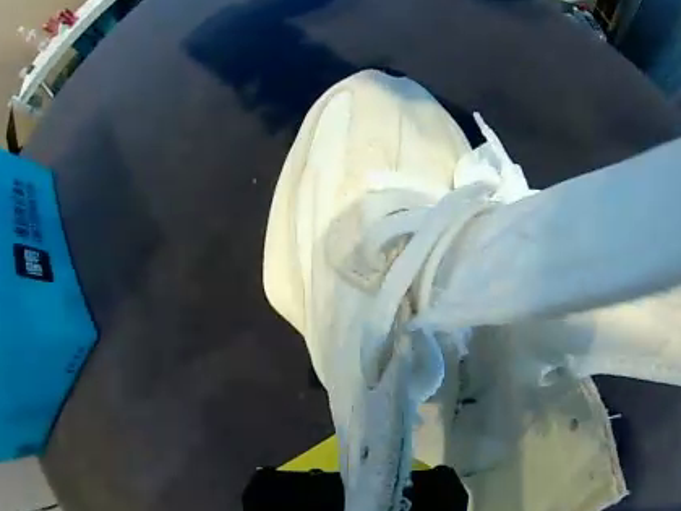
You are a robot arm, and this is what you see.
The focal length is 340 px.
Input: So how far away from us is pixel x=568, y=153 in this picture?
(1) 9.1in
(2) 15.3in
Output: 1
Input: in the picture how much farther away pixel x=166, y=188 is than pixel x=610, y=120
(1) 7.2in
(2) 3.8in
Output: 2
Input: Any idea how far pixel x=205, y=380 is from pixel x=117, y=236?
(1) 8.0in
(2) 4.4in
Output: 1
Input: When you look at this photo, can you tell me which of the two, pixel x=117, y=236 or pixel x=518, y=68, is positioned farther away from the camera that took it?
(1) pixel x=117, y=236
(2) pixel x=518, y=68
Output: 1
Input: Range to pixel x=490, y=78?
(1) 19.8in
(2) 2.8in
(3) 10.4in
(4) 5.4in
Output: 3
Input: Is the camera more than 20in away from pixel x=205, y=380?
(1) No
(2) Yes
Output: 1
